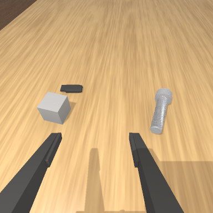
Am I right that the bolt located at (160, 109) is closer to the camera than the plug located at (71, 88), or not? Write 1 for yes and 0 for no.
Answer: 1
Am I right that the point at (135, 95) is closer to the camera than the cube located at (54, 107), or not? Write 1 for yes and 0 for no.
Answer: 0
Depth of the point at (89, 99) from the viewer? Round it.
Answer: ~25 centimetres
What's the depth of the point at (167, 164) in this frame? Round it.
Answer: ~18 centimetres
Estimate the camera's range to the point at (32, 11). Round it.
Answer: ~49 centimetres
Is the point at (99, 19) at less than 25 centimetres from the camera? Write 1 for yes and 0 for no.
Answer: 0
